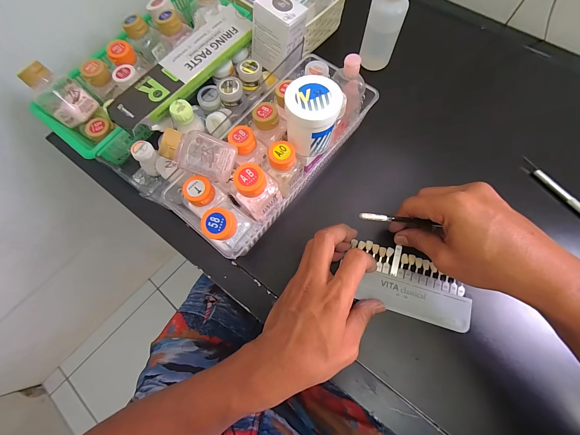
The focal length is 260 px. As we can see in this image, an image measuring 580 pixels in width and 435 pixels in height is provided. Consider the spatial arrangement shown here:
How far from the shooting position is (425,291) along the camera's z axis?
0.30 m

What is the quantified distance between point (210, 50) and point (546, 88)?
1.716 ft

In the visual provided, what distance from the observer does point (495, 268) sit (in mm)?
210

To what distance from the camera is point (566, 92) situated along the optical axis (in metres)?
0.40

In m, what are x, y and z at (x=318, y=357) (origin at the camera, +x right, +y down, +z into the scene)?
(0.026, 0.124, 0.230)

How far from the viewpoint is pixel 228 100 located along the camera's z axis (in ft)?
1.09

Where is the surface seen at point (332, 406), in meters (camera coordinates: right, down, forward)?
(0.063, 0.276, 0.379)

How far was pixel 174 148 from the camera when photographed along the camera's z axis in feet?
0.82

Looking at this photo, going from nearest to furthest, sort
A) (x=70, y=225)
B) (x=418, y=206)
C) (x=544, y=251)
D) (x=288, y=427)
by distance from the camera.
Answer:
1. (x=544, y=251)
2. (x=418, y=206)
3. (x=288, y=427)
4. (x=70, y=225)

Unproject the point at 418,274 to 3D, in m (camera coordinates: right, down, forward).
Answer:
(0.151, 0.067, 0.304)

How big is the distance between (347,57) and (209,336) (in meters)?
0.44

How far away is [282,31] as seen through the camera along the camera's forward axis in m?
0.31

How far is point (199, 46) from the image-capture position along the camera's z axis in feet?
1.04

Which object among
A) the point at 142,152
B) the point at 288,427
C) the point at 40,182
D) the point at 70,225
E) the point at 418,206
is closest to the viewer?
the point at 418,206

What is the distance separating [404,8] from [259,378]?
45.5 centimetres

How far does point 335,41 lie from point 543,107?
1.185 feet

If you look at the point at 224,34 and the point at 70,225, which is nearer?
the point at 224,34

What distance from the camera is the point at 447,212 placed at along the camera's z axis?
229 millimetres

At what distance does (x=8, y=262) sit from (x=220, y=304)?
42.0 cm

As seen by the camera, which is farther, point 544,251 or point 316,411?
point 316,411

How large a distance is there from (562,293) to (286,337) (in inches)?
8.41

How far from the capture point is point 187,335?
0.42m

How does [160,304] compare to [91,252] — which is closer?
[91,252]
